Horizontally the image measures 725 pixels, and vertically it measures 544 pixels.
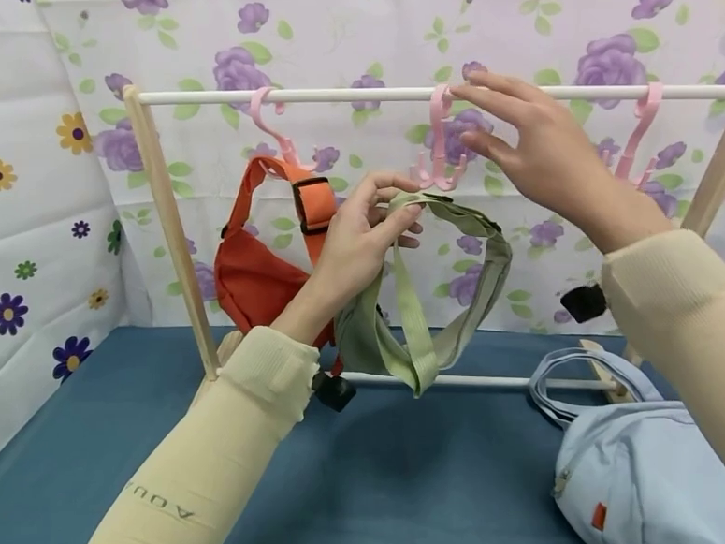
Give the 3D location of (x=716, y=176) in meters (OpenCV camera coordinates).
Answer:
(0.355, -0.107, 0.473)

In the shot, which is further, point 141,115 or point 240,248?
point 240,248

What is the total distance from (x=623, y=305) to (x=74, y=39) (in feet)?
2.118

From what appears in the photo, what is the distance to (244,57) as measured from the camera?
1.859 ft

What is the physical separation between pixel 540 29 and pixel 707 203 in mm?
280

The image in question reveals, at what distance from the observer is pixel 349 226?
39.0 cm

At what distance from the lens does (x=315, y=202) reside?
476 millimetres

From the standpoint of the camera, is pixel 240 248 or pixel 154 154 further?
pixel 240 248

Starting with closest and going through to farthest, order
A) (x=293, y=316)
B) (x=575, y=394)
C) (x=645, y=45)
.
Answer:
1. (x=293, y=316)
2. (x=645, y=45)
3. (x=575, y=394)

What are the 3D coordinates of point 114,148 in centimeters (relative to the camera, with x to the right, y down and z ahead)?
(-33.6, -18.6, 61.1)

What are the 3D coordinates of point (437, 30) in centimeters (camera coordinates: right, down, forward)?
(8.7, -31.2, 54.0)

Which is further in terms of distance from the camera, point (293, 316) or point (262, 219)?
point (262, 219)

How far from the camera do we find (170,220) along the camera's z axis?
53.4 cm

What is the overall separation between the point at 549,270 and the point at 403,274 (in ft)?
1.183

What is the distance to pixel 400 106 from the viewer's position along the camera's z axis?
59.7 cm

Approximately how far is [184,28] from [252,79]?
0.327ft

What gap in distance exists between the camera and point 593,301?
1.233 ft

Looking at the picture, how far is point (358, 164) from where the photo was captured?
64.1 cm

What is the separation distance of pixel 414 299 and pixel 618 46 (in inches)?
16.43

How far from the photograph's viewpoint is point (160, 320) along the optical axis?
0.816m

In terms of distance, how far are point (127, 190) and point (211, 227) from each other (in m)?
0.129

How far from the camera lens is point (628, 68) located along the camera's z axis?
0.555 meters

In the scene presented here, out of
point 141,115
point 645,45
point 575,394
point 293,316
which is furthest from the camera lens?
point 575,394
